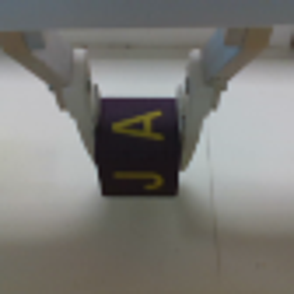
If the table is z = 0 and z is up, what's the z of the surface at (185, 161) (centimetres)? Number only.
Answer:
2.2
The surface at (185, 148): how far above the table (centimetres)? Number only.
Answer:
3.5
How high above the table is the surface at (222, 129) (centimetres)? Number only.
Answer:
0.0
